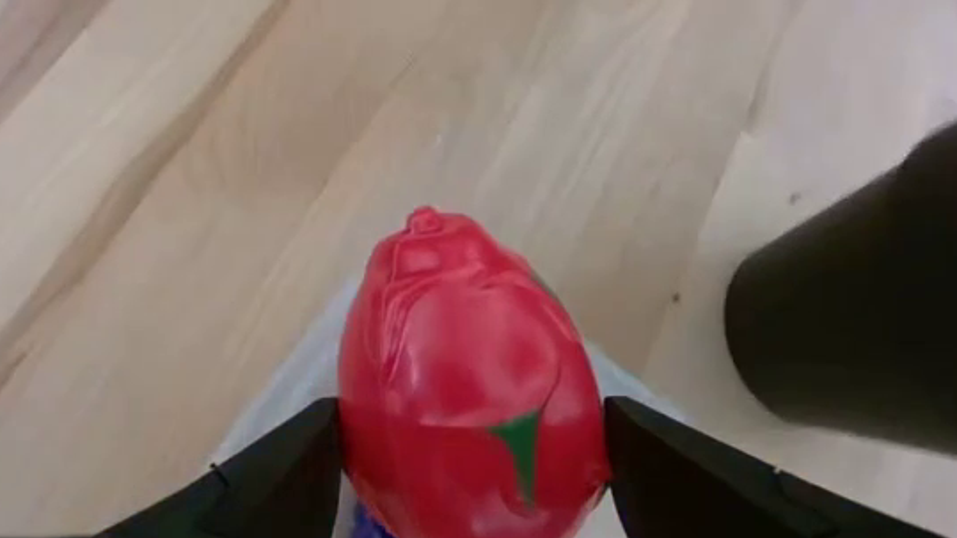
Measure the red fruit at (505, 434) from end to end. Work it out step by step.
Real size ≈ 5.0 cm
Edge pixels: (350, 316), (596, 503)
Apparent size = √((596 - 350)² + (503 - 316)²) = 309 px
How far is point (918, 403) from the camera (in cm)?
16.6
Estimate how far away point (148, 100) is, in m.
0.19
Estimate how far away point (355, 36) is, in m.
0.22
